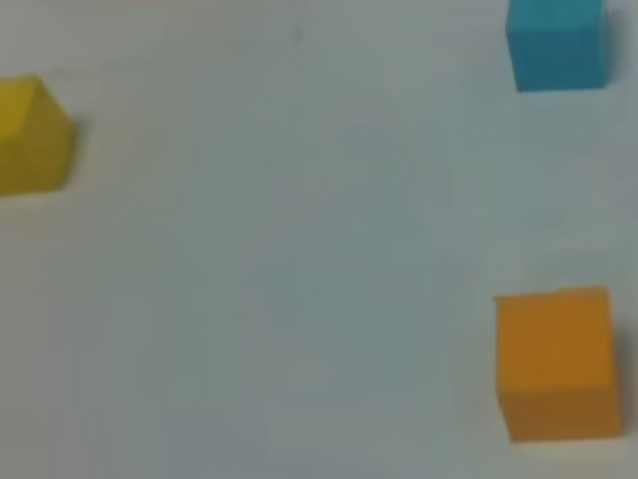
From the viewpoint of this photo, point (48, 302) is 47.8 cm away.
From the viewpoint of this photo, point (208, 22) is 57.5 cm away.
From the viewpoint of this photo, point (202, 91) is 54.1 cm away.
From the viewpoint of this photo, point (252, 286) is 45.3 cm away.
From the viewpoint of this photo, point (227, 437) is 41.0 cm away.
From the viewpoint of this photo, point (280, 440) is 40.2 cm away.
